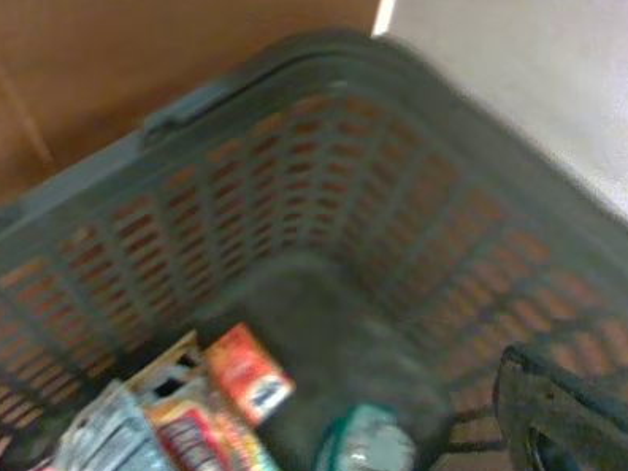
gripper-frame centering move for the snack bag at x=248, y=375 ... 0.1 cm right / 26.1 cm down
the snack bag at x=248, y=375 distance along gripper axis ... 25.9 cm
